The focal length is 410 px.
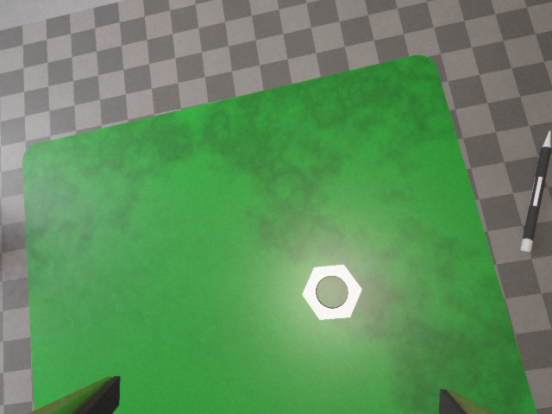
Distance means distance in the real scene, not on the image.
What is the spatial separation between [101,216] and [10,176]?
4.07 inches

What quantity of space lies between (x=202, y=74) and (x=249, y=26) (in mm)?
63

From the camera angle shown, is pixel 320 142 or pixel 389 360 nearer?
pixel 389 360

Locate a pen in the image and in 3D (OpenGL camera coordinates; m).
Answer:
[536, 196], at (0.199, 0.008, -0.316)

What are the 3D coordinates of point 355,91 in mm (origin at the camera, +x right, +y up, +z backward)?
(69, 100, -359)

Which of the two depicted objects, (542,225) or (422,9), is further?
(422,9)

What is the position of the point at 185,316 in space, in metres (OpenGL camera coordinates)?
(-0.075, -0.091, -0.342)

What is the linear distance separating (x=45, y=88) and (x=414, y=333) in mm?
402

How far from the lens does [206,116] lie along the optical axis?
1.228 ft

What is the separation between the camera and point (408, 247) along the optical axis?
328 millimetres

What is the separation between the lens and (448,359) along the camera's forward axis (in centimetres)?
30.9

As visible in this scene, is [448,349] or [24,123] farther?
[24,123]

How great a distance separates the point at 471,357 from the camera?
307 millimetres

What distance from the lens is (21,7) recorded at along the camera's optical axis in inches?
60.12

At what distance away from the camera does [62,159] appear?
0.386 metres

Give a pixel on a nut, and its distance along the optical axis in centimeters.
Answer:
(323,310), 30.8 centimeters

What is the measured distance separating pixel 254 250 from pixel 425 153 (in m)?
0.162

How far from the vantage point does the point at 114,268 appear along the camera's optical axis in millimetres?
359

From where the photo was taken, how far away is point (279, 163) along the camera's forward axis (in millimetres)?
356
